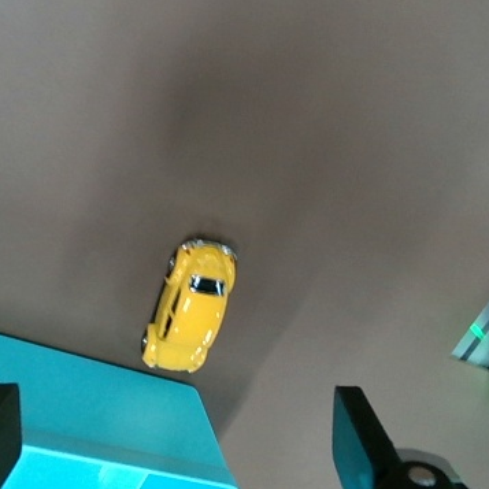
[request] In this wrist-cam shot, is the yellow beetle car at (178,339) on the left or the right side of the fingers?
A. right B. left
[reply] B
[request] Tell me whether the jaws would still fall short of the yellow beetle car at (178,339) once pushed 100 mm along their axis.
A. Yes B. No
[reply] A
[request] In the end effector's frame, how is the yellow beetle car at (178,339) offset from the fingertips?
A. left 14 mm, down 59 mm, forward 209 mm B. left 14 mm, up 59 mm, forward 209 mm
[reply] A
